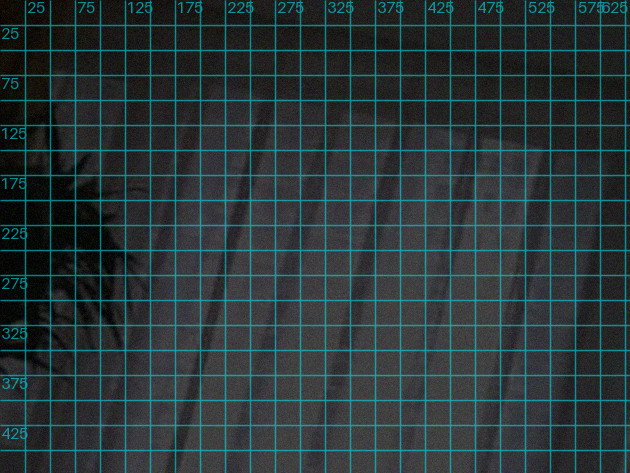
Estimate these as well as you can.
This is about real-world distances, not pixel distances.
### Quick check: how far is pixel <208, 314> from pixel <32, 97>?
0.75 m

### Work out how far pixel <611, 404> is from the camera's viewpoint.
2.44 m

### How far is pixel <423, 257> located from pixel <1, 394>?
1.19 m

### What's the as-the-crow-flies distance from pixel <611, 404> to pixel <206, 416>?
1.03 m

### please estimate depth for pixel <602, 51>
2.37 m

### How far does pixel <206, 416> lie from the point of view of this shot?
2.44 m

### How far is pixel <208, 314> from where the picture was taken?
2.52 m

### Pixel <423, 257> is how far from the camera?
2.55 m

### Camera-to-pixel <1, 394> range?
2.49 m

